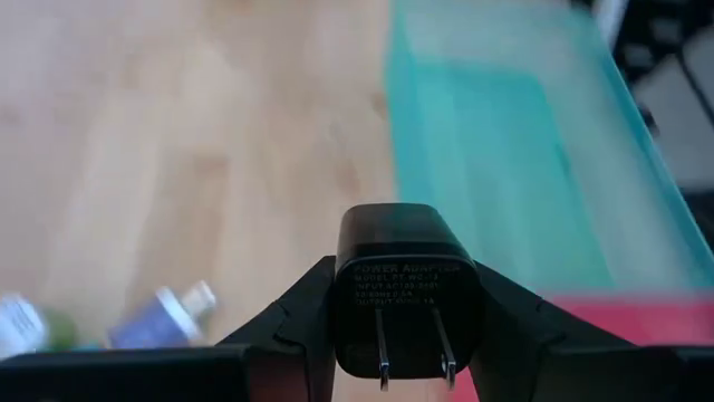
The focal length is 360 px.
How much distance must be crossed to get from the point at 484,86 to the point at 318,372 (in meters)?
0.340

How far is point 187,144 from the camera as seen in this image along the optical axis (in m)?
0.261

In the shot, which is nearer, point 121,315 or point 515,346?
point 515,346

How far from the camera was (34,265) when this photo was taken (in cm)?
20.9

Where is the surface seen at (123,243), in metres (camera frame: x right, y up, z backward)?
(-0.148, -0.024, -0.224)

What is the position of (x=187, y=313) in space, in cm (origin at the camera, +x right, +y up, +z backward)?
(-9.1, -5.7, -19.0)

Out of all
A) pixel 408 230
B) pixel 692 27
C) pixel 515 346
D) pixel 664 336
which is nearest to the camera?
pixel 515 346

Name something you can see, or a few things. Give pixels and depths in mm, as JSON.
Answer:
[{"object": "black plug-in power adapter", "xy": [407, 280], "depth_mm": 79}]

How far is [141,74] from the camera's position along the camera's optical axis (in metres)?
0.279

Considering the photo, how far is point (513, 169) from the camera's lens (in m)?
0.311

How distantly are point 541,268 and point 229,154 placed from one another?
9.82 inches

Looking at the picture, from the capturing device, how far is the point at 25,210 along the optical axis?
0.221 meters

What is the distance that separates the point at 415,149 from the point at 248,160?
5.25 inches

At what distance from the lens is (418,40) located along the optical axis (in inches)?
13.42

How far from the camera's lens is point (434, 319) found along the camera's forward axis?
81 mm

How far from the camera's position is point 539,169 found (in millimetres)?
316

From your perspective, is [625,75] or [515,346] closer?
[515,346]

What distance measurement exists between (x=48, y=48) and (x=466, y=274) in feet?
1.153
